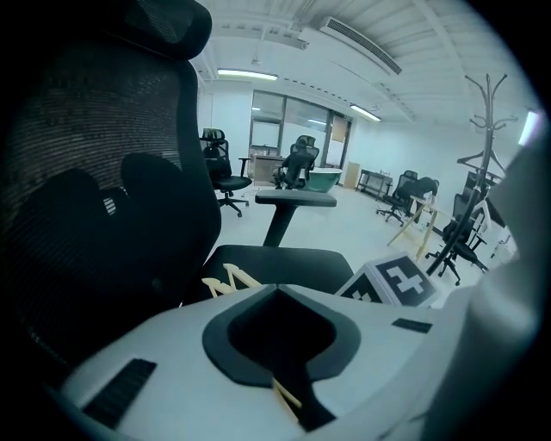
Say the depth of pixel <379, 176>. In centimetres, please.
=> 552.6 cm.
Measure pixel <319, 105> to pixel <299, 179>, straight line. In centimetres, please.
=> 548.0 cm.
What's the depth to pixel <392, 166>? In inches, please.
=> 201.3 in.
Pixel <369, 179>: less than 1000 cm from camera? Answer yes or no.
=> Yes.
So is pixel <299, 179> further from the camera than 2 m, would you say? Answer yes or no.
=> Yes.
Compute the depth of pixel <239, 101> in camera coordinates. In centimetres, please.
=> 420.9 cm.
